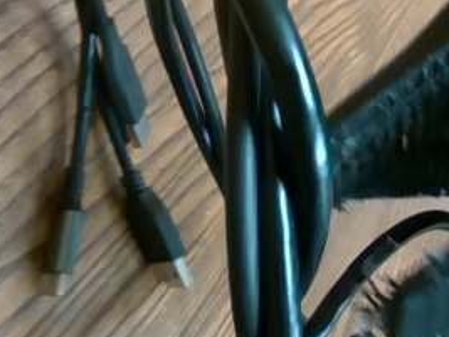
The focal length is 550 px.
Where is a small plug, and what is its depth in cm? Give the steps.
Pixel: (155, 231)
Edges: (132, 184), (179, 285)
Size in pixels = √((179 - 132)² + (285 - 184)²) = 111 px
Actual size ≈ 4.4 cm
Depth = focal length · actual size / size in pixels = 550 · 4.4 / 111 = 21.8 cm
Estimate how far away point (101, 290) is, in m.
0.197
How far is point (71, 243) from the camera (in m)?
0.181
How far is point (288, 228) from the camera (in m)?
0.078
